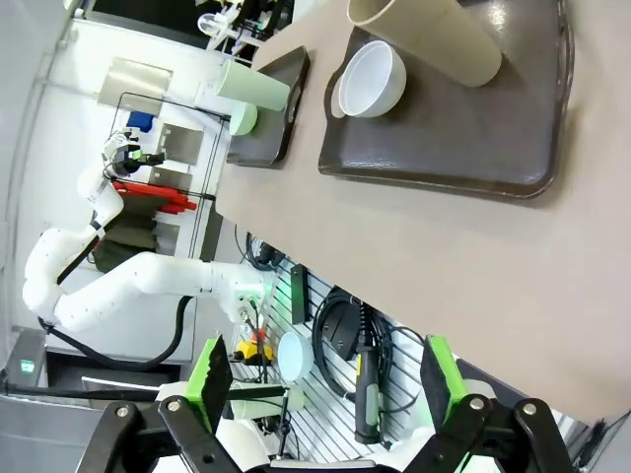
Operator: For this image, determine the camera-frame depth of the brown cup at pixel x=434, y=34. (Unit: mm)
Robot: around 264 millimetres
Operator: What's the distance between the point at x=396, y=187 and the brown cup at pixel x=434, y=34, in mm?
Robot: around 216 millimetres
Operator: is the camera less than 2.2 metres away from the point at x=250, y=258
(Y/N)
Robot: Y
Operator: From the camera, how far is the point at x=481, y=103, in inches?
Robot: around 13.5 inches
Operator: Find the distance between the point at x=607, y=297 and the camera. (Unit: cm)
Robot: around 21.9 centimetres
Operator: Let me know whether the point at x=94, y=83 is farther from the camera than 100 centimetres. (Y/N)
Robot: Y
